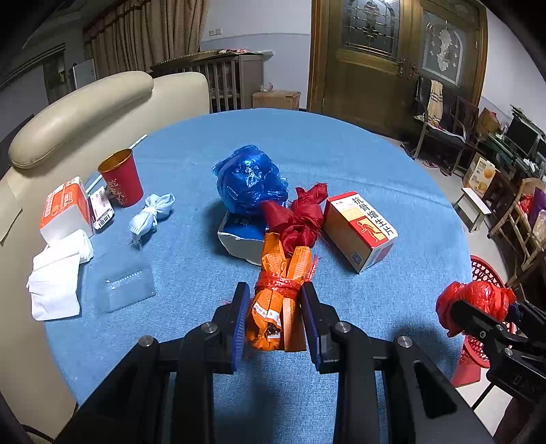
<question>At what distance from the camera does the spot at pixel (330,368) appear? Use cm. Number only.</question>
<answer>6.3</answer>
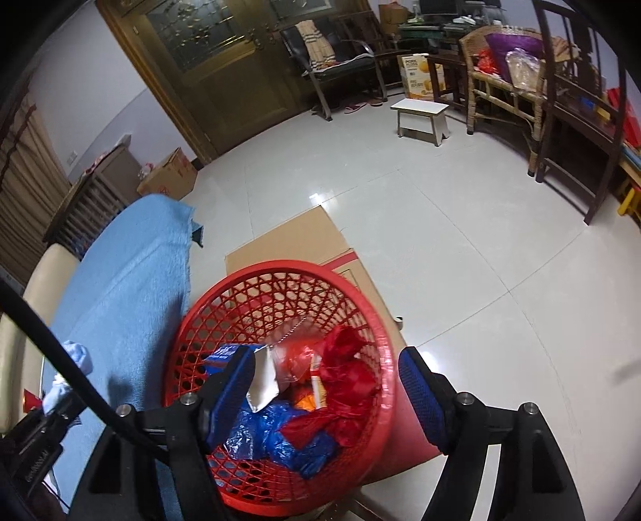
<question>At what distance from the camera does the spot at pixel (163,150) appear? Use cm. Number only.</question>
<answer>184.5</answer>
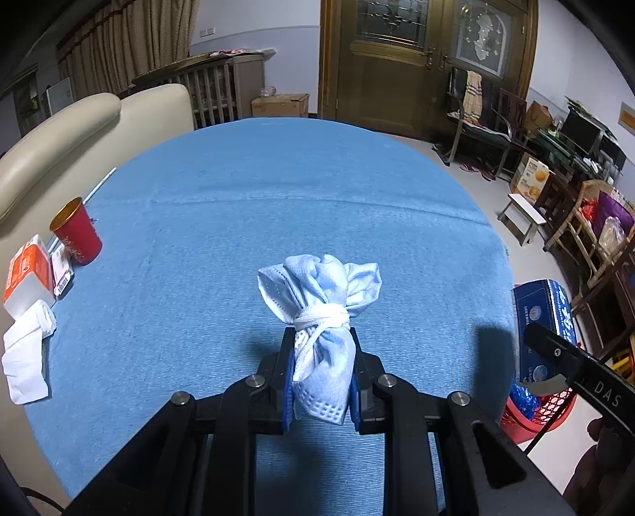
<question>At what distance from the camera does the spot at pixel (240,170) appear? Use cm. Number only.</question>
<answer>37.7</answer>
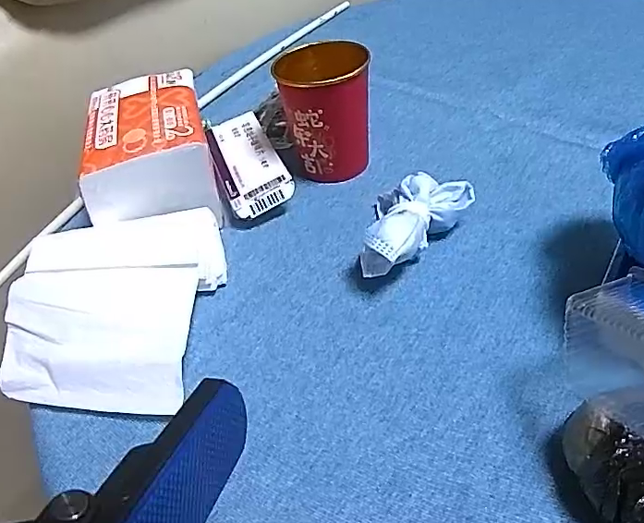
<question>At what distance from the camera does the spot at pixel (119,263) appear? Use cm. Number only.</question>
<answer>32.9</answer>
